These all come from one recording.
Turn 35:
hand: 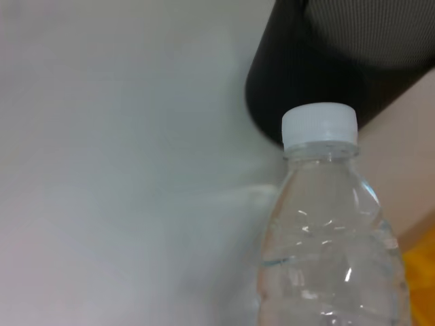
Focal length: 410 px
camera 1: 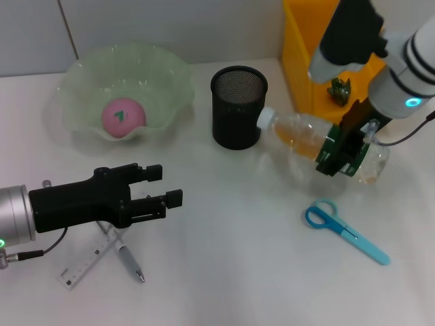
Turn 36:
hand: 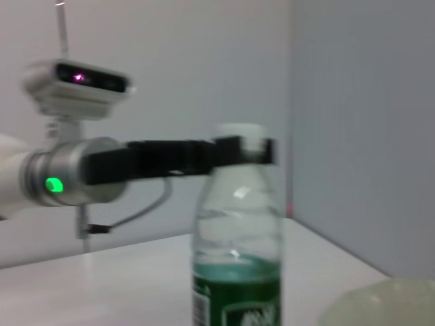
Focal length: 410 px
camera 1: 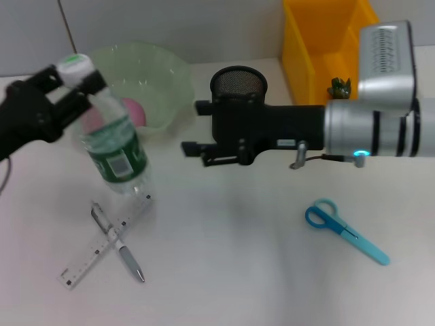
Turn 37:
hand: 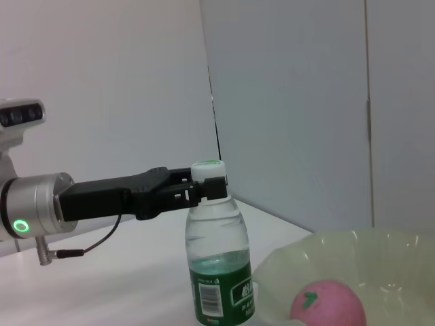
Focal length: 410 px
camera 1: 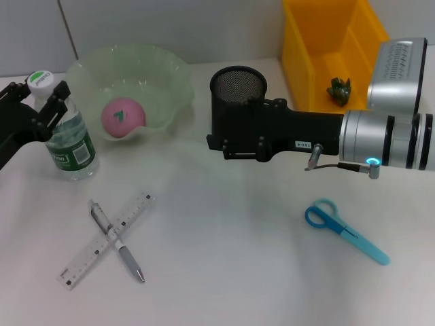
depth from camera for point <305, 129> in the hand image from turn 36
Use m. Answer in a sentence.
Point <305, 129> in the hand image from turn 36 sits about 0.767 m away.

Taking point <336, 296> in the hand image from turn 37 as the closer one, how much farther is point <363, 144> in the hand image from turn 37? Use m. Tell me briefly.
0.143 m behind.

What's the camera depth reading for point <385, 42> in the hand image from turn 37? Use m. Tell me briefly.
Somewhere near 0.442 m.

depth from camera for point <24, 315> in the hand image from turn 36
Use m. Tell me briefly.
About 0.538 m from the camera.

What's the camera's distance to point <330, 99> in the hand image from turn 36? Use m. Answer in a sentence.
The camera is 0.679 m from point <330, 99> in the hand image from turn 36.

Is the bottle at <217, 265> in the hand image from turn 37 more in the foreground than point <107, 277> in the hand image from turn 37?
yes

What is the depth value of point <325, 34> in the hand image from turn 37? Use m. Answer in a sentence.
Its depth is about 0.517 m.

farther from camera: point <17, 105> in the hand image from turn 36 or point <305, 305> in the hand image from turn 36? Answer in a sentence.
It would be point <17, 105> in the hand image from turn 36.

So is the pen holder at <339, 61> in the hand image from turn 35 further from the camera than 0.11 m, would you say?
yes

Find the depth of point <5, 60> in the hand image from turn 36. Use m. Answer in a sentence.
The depth is 0.631 m.

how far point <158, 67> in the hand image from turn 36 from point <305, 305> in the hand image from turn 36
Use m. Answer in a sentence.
The distance is about 0.451 m.

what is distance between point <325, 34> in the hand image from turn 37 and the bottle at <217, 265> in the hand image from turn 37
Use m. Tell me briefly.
roughly 0.322 m

